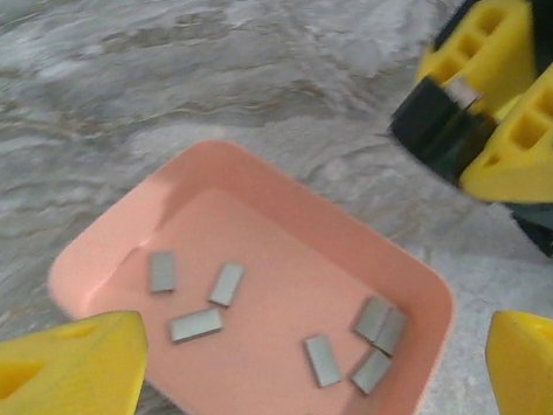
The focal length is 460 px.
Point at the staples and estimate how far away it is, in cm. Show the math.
Pixel: (323, 361)
Edges: (314, 336), (330, 385)
Apparent size = sqrt((330 - 314)^2 + (385 - 336)^2) = 52 px
Physical size ≈ 2.6 cm
Distance from the camera = focal length * physical size / apparent size = 460 * 2.6 / 52 = 23.0 cm
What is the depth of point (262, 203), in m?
0.302
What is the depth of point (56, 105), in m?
0.336
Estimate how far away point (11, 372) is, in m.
0.071
